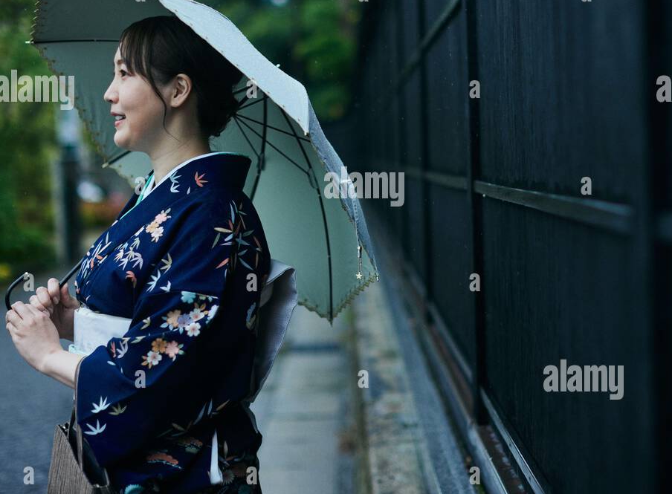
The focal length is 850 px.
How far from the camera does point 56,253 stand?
1266cm

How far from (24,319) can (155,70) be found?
0.63 meters

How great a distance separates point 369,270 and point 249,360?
0.43 metres

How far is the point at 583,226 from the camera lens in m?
1.73

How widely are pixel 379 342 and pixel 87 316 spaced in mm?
4840

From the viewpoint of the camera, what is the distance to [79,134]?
17026 mm

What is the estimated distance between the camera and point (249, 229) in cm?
191

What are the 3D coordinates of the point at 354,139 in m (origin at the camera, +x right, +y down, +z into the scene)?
(0.43, -2.53, 19.90)

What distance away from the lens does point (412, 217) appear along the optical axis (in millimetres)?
6730

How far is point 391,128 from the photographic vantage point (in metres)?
8.51

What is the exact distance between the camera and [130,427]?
176 centimetres

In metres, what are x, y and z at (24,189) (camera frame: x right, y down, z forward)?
(-4.53, -0.85, 12.50)

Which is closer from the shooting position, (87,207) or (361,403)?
(361,403)

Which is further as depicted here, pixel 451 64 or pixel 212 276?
pixel 451 64

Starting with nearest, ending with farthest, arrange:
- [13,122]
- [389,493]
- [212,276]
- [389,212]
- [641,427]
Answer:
[641,427] → [212,276] → [389,493] → [389,212] → [13,122]

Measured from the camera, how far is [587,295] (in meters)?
1.74

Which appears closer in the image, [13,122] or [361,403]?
[361,403]

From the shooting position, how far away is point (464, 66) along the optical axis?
3.17m

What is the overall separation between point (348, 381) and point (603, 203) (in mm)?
5242

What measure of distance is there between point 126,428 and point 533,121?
4.00ft

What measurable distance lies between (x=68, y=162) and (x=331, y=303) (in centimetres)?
1089

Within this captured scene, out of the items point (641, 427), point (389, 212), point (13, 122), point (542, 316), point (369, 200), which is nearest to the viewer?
point (641, 427)

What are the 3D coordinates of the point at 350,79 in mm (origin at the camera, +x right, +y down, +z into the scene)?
(345, -3970, 20078)
